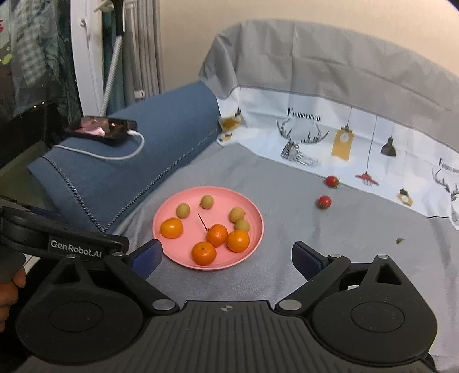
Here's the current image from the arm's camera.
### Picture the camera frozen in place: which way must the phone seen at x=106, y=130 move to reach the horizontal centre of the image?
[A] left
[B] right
[B]

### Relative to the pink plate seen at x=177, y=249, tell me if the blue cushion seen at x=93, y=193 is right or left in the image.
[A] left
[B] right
[A]

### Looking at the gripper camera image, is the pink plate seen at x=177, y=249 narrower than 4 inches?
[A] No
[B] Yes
[A]

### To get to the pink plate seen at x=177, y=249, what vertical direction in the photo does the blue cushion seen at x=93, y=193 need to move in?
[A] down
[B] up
[A]

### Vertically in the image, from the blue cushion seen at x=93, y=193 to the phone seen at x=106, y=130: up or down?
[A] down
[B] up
[B]

